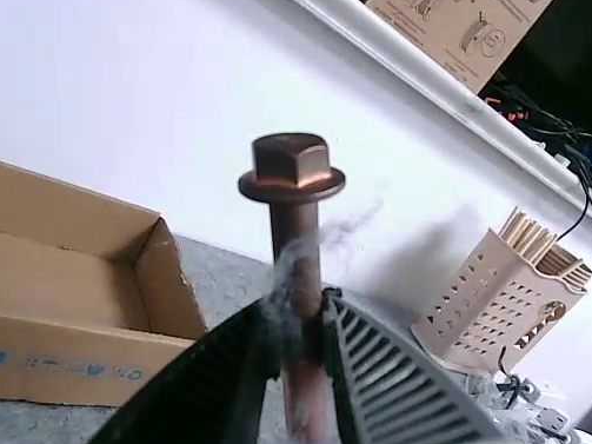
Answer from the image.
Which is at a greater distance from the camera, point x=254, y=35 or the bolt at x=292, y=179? point x=254, y=35
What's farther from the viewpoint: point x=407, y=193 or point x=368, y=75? point x=407, y=193
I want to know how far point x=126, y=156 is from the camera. 46.8 centimetres
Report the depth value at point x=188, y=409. 9.4 centimetres
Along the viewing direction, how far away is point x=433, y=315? 67.3 centimetres
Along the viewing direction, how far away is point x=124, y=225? 41.5 centimetres
